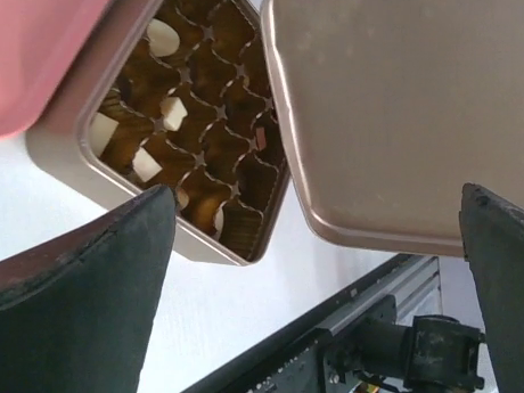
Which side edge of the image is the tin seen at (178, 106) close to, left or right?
left
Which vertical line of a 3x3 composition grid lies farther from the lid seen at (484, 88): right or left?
left
